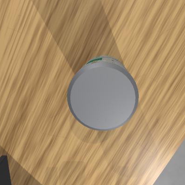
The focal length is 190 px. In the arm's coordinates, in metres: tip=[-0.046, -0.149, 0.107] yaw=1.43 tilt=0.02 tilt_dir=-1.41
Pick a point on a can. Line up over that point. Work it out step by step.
Can: pixel (103, 94)
Where the gripper would land: (114, 96)
Offset right in the image ≈ -0.011 m
Offset up in the image ≈ 0.001 m
Image right, in the arm's axes = (cos(yaw), sin(yaw)) = (cos(1.43), sin(1.43)) = (0.140, 0.990)
Image up, in the arm's axes = (-sin(yaw), cos(yaw)) = (-0.990, 0.140)
Move = offset right · image right + offset up · image up = -0.011 · (0.140, 0.990) + 0.001 · (-0.990, 0.140) = (-0.003, -0.011) m
Goal = tip + move = (-0.046, -0.149) + (-0.003, -0.011) = (-0.049, -0.160) m
Distance to move = √((-0.003)² + (-0.011)²) = 0.011 m
Lined up before the move (within 0.02 m)? 0.011 < 0.02, so yes
